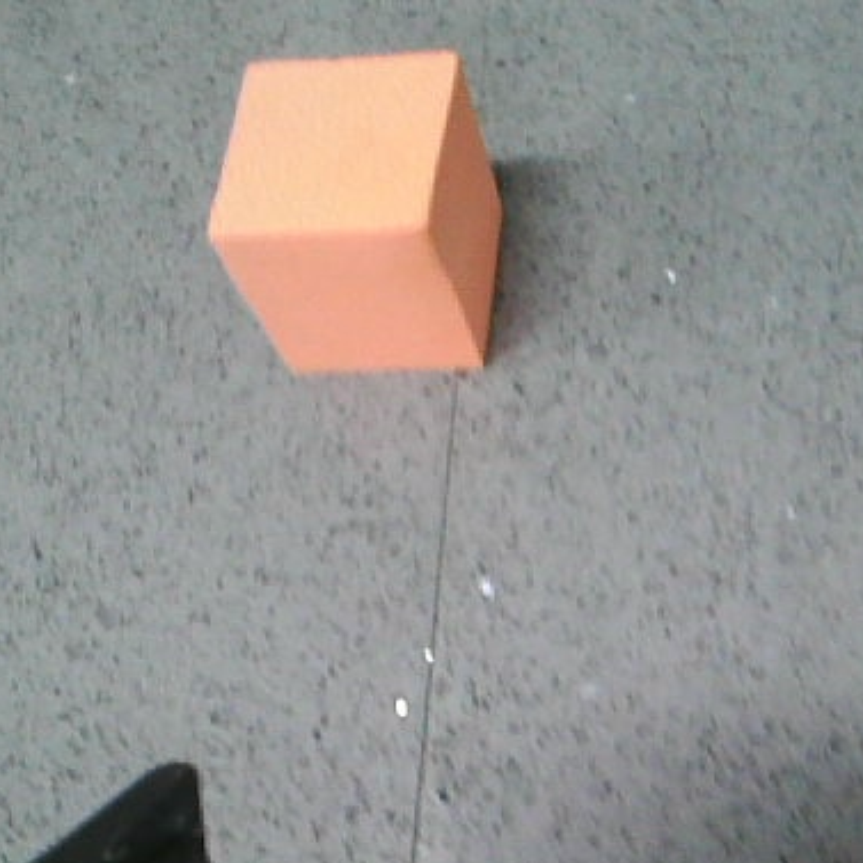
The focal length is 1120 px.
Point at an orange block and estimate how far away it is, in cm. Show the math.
Pixel: (358, 211)
Edge pixels: (350, 58), (358, 367)
Apparent size = √((358 - 350)² + (367 - 58)²) = 309 px
Physical size ≈ 8.4 cm
Depth = focal length · physical size / apparent size = 1120 · 8.4 / 309 = 30.4 cm
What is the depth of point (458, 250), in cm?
30.5
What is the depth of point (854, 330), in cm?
32.1
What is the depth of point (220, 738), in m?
0.292
